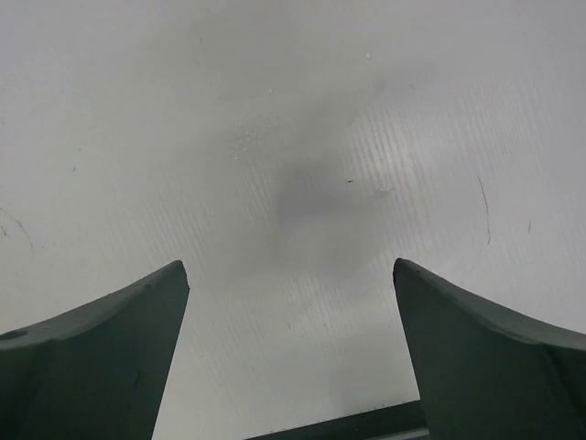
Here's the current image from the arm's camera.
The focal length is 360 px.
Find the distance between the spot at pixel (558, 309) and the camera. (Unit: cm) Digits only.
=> 28.8
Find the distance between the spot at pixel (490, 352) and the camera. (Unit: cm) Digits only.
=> 7.7
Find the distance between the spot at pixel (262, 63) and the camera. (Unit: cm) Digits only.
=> 27.8
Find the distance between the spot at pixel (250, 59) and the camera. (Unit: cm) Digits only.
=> 27.8
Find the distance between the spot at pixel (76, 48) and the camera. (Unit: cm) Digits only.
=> 28.7
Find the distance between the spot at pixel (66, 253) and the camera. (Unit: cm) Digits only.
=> 31.2
